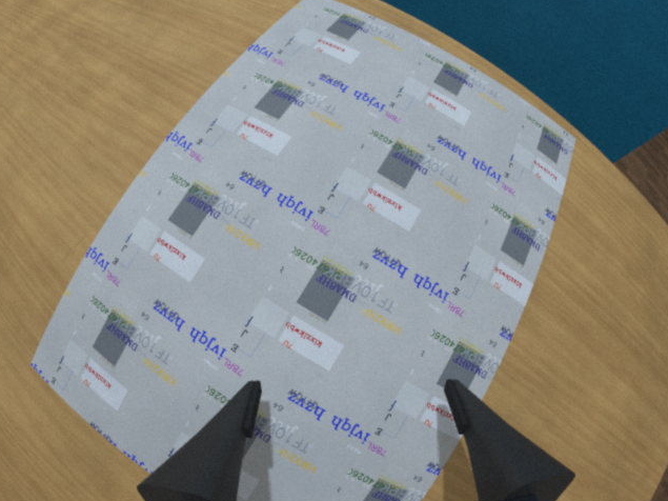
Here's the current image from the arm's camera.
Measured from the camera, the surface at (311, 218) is seventeen centimetres away.
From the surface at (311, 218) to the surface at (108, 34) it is twenty-one centimetres.
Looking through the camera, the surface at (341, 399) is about fifteen centimetres away.
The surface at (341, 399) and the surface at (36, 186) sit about twenty-one centimetres from each other.
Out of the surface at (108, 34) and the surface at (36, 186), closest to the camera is the surface at (36, 186).
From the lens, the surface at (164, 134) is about seventeen centimetres away.
